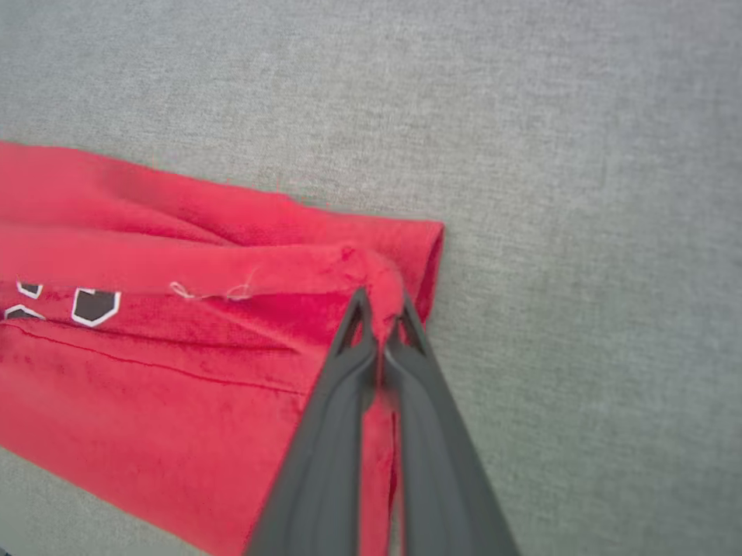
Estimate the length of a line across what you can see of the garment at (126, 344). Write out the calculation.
Actual size ≈ 15.9 cm
Edges: (95, 494), (162, 172)
Apparent size = √((162 - 95)² + (494 - 172)²) = 329 px
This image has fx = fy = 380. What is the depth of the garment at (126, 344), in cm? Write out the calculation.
Distance = focal length · actual size / apparent size = 380 · 15.9 / 329 = 18.4 cm
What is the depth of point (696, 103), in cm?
13.5
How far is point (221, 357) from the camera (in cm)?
16.2
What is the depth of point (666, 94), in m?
0.14
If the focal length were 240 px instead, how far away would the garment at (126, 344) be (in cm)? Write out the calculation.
Distance = focal length · actual size / apparent size = 240 · 15.9 / 329 = 11.6 cm
